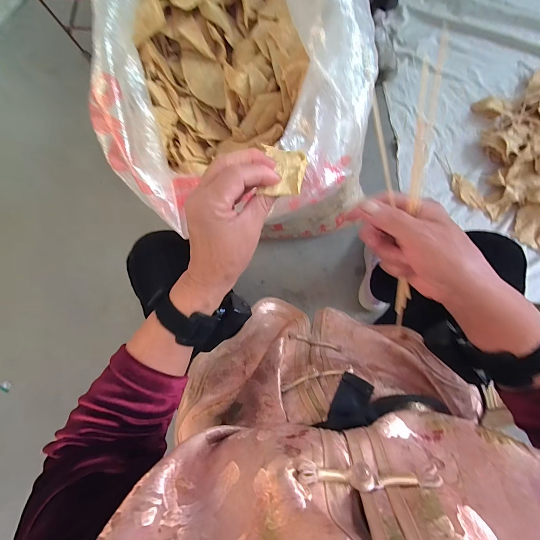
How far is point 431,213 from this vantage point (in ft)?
0.81

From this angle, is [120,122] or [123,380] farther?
[120,122]

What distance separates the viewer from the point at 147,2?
380 millimetres

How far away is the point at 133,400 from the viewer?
0.25 m

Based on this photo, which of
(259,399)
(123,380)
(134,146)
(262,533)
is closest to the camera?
(262,533)

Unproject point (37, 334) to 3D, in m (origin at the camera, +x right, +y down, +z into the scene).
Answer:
(-0.740, 0.206, 0.893)

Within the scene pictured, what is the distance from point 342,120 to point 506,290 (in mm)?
260

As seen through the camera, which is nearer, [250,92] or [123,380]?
[123,380]

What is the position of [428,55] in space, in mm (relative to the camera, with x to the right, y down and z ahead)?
(516, -698, 913)

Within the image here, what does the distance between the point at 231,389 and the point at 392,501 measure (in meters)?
0.28

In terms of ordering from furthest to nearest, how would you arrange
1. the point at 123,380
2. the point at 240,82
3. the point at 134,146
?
the point at 240,82
the point at 134,146
the point at 123,380

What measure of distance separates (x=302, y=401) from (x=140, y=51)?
0.52m

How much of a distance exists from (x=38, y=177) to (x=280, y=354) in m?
1.07

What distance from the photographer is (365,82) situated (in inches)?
12.69

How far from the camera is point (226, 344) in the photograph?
40.8cm

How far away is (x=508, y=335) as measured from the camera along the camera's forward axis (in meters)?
0.23

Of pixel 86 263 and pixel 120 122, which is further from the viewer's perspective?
pixel 86 263

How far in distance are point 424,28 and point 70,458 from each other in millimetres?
1353

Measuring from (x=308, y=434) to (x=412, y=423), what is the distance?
0.08 m

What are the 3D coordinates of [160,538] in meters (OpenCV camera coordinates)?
(-0.059, 0.144, 0.150)

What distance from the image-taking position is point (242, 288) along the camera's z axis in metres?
0.85

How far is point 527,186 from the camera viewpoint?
2.575 ft

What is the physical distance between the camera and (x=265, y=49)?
0.39 m
